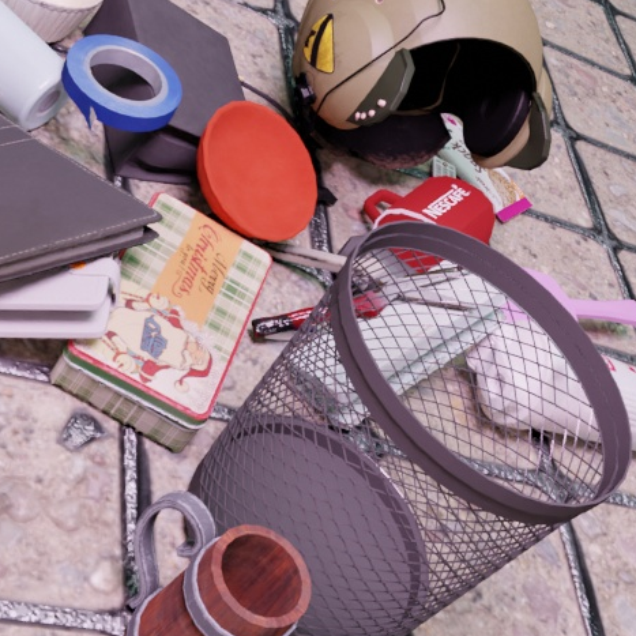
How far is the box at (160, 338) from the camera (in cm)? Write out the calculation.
Opposite edges: (224, 226), (116, 419)
Real size ~ 16.7 cm
Size in pixels = sqrt((224 - 116)**2 + (419 - 226)**2) = 221 px
Focal length ~ 1250 px
Depth = focal length * real size / size in pixels = 1250 * 16.7 / 221 = 94.5 cm
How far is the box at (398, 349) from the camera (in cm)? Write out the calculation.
Opposite edges: (300, 393), (474, 275)
Real size ~ 17.3 cm
Size in pixels = sqrt((474 - 300)**2 + (393 - 275)**2) = 210 px
Depth = focal length * real size / size in pixels = 1250 * 17.3 / 210 = 103.0 cm
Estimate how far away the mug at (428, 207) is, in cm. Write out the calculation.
Opposite edges: (390, 249), (492, 204)
Real size ~ 10.4 cm
Size in pixels = sqrt((492 - 390)**2 + (249 - 204)**2) = 111 px
Depth = focal length * real size / size in pixels = 1250 * 10.4 / 111 = 117.1 cm
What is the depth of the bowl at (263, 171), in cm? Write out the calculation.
Opposite edges: (256, 102), (256, 239)
Real size ~ 11.4 cm
Size in pixels = 239 - 102 = 137 px
Depth = focal length * real size / size in pixels = 1250 * 11.4 / 137 = 104.0 cm
